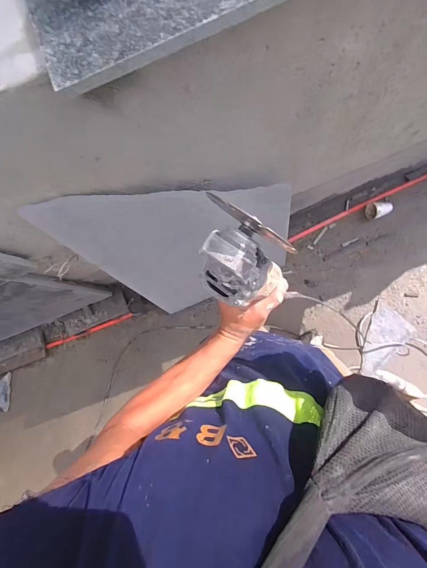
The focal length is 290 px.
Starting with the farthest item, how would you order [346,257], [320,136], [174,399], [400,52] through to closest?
1. [346,257]
2. [320,136]
3. [400,52]
4. [174,399]

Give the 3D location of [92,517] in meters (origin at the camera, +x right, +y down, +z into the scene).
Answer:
(-0.080, 0.154, 0.194)

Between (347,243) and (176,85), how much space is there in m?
1.134

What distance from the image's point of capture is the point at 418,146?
42.34 inches

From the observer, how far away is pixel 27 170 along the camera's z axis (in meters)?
0.498

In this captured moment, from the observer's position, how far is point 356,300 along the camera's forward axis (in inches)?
52.09

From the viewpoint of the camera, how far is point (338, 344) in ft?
4.283

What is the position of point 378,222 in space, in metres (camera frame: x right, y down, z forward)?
(0.744, -0.279, 1.325)

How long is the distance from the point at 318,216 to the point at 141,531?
137.6 centimetres

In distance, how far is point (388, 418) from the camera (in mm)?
281

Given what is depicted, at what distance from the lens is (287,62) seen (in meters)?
0.484

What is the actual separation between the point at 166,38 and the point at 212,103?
20.2 centimetres

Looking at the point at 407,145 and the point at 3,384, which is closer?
the point at 407,145

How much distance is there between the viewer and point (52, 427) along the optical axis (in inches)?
57.79

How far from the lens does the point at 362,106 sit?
70.5cm

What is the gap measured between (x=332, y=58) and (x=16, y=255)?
80.7 cm

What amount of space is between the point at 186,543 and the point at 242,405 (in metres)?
0.163

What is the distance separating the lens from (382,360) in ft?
3.436

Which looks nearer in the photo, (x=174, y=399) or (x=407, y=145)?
(x=174, y=399)

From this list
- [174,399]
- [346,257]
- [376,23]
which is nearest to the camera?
[174,399]

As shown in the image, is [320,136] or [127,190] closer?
[127,190]

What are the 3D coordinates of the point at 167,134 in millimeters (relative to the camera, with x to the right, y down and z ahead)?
(-83, -269, 528)

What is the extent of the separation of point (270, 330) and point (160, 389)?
0.980 m
